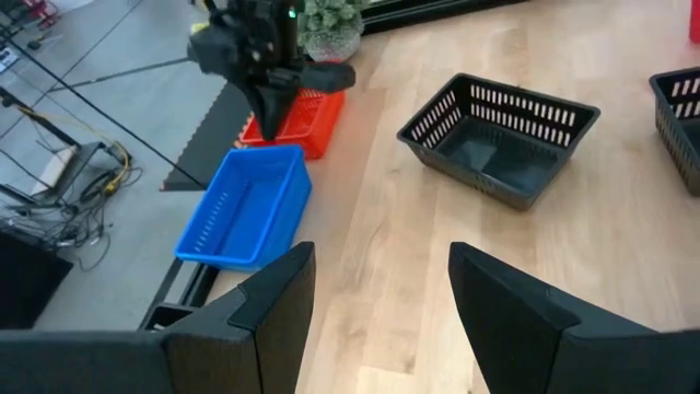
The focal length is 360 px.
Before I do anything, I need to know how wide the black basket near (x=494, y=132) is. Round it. 15 centimetres
